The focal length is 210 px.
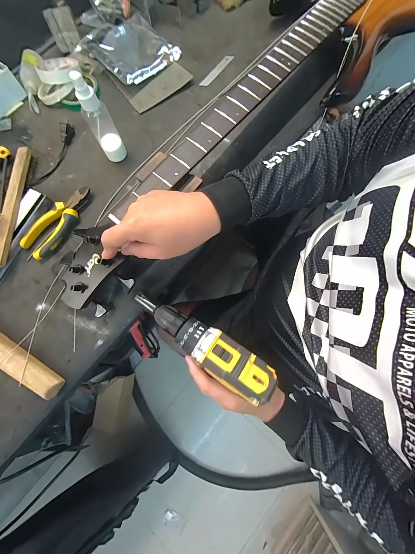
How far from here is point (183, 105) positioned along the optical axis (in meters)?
0.44

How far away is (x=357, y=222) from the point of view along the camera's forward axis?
24.6cm

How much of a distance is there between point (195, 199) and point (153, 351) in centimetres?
54.9

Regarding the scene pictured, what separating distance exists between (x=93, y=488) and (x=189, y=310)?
54.3 centimetres

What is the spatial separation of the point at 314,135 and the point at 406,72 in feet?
3.87

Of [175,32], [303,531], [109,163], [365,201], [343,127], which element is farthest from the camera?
[303,531]

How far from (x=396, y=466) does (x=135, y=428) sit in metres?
1.02

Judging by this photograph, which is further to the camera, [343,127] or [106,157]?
[106,157]

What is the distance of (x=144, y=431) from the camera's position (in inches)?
36.97

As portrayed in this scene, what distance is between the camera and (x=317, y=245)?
33.1 cm

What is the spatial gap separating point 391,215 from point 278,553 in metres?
1.33

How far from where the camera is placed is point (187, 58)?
47.4 centimetres

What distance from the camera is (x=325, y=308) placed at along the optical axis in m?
0.29

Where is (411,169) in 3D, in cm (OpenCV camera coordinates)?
(19.2, -10.1, 19.7)

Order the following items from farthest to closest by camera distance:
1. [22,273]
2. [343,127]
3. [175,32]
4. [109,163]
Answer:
[175,32], [109,163], [22,273], [343,127]

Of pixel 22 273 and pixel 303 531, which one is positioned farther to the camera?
pixel 303 531

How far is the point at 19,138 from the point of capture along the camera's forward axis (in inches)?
16.70

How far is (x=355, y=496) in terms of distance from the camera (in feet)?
0.92

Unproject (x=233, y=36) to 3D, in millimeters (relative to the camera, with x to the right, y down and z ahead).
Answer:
(59, -550, 480)

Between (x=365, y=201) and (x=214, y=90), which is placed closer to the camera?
(x=365, y=201)

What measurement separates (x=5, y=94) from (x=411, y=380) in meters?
0.77

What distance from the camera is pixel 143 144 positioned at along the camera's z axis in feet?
1.38

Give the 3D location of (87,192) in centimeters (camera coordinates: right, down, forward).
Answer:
(-22.4, -15.8, 39.1)
